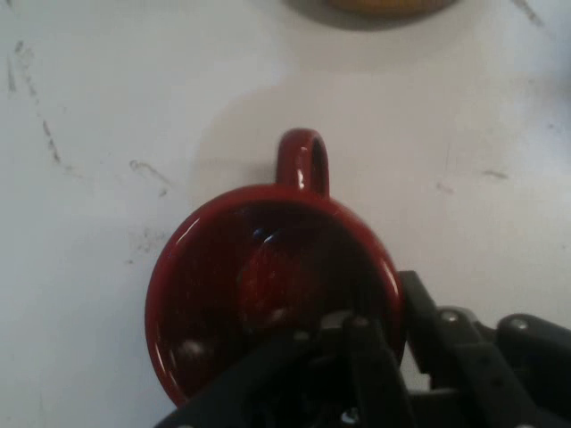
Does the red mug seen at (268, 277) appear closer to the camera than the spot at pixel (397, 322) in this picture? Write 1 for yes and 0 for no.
0
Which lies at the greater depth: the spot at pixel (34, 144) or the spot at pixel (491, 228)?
I'd go with the spot at pixel (34, 144).
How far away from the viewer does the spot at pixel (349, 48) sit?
It's about 10.9 inches away.
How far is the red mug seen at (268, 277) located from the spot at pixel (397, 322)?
Straight line: 3.1 inches.
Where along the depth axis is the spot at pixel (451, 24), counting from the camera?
10.5 inches.
